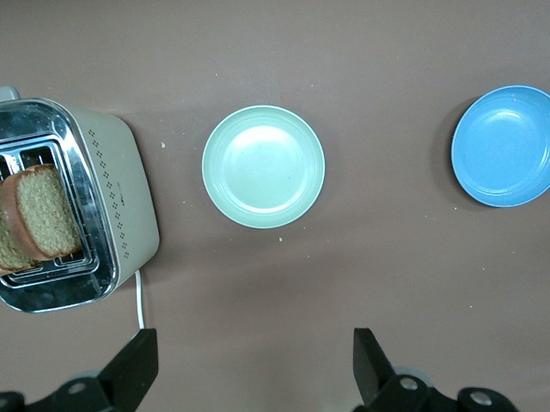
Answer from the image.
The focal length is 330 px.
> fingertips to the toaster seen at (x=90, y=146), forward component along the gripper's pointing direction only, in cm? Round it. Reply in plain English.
The approach-axis offset between the TCP and the toaster seen at (x=90, y=146) is 24 centimeters.
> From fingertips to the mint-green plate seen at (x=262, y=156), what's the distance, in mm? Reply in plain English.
The mint-green plate seen at (x=262, y=156) is located 418 millimeters from the end effector's fingertips.
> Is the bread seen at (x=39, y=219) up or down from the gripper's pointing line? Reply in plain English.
In gripper coordinates, pointing straight at the bread seen at (x=39, y=219) requires the gripper to move up.
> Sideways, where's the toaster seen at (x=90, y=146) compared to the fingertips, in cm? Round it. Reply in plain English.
The arm's lateral step to align the jaws with the toaster seen at (x=90, y=146) is 21 centimeters left.
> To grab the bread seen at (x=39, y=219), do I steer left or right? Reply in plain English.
Relative to the gripper, the bread seen at (x=39, y=219) is on the left.
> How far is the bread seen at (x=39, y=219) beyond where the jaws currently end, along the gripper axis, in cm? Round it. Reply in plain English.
For the fingertips to be even with the bread seen at (x=39, y=219), the arm must advance 20 centimeters.
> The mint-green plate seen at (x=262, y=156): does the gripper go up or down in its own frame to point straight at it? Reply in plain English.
To aim directly at the mint-green plate seen at (x=262, y=156), the end effector must shift, in its own frame, up.
